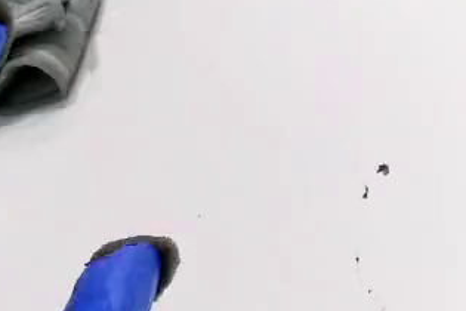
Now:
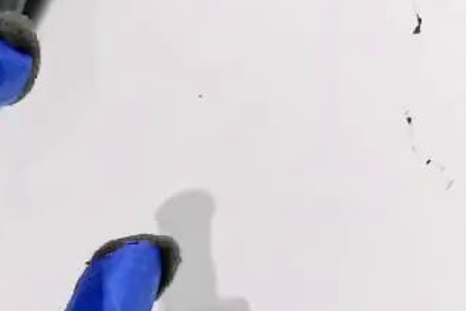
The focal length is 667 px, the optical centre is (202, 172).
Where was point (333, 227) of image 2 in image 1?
out of view
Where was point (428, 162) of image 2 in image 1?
[369, 291]
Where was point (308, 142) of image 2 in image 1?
[281, 264]
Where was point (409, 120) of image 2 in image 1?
[357, 259]
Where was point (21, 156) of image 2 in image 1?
[32, 238]
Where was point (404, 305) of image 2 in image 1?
out of view
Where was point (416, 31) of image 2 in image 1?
[363, 196]
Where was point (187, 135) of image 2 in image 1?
[184, 243]
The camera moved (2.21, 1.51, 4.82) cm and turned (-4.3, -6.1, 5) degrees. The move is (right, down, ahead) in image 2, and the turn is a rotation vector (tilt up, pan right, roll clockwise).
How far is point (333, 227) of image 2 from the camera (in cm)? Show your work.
Same point in image 1: out of view, so can't triangulate
Estimated depth ≈ 12.8 cm
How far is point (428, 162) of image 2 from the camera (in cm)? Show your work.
Same point in image 1: (369, 291)
Lens distortion: small
With the camera's turn undone = (369, 291) rotated by (4.3, 6.1, -5) degrees = (453, 225)
Shift in y = 225 − 162 = 63 px
Pixels from centre = 225 − 172 = 53 px
Depth = (focal length × move down − pixels from centre × move ahead) / shift = (667 × 1.51 − 53 × 4.82) / 63 = (1007.17 − 255.46) / 63 = 751.71 / 63 = 11.9 cm
